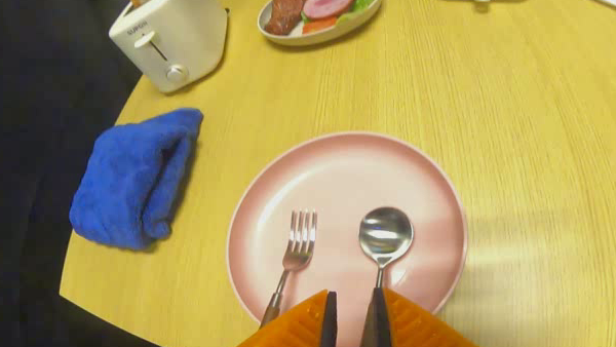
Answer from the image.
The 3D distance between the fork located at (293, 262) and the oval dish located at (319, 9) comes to 379 mm.
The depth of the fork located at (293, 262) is 261 mm.
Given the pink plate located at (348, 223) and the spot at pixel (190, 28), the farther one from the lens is the spot at pixel (190, 28).
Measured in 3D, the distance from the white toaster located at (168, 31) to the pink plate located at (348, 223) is 355 mm.
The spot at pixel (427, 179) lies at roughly 247 mm from the camera.
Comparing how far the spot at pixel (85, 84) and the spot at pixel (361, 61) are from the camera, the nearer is the spot at pixel (361, 61).
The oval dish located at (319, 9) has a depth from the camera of 420 mm.
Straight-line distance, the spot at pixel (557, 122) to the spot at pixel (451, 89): 115 mm.
